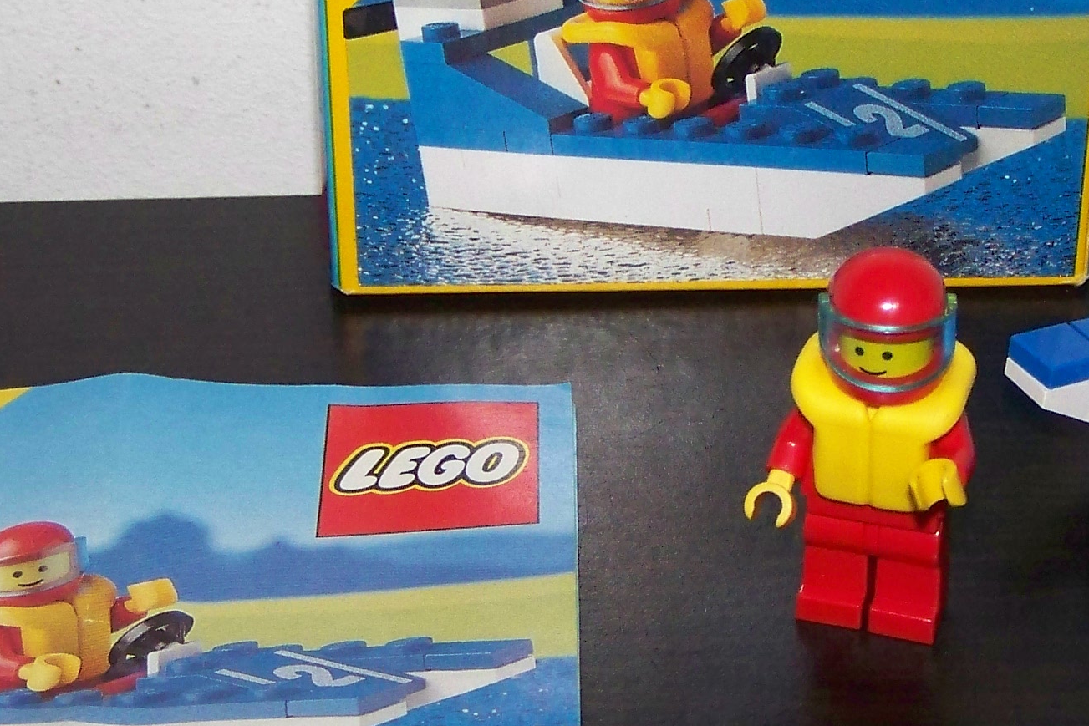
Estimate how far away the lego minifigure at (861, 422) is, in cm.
30.0
